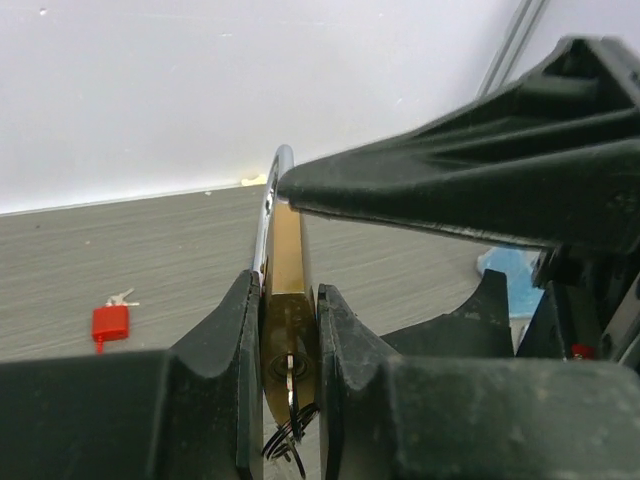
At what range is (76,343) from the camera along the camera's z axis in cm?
42.1

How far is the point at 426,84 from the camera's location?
0.745 metres

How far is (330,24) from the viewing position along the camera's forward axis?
23.07 inches

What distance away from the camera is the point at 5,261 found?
0.473 metres

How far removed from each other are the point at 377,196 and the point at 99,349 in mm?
415

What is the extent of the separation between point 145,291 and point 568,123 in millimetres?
468

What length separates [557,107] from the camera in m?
0.126

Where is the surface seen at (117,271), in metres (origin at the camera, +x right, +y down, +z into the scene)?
(-0.238, 0.037, 0.498)

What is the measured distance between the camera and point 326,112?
0.682m

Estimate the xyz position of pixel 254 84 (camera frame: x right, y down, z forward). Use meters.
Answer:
(-0.090, -0.214, 0.592)

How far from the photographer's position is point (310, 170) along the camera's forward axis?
0.108 m

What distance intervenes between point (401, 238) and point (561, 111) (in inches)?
21.05

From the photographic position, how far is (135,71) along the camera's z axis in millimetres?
506

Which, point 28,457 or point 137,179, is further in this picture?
point 137,179

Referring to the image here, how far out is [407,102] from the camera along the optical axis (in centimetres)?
75.1

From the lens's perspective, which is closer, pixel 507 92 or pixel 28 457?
pixel 28 457

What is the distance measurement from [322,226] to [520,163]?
550 mm

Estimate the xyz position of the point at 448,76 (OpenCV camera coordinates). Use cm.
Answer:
(22.3, -28.3, 75.4)

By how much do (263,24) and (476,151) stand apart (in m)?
0.513

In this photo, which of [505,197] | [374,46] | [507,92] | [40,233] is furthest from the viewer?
[374,46]

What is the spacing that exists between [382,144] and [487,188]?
3.6cm

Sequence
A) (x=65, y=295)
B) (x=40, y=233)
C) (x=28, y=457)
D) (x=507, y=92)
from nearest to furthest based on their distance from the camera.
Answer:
(x=28, y=457), (x=507, y=92), (x=65, y=295), (x=40, y=233)

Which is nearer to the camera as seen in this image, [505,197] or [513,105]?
[505,197]
